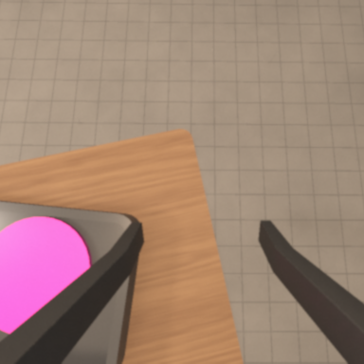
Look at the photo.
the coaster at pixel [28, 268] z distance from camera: 16.4 cm.
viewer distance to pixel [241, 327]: 15.0 cm.
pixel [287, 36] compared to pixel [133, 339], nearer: Pixel [133, 339].
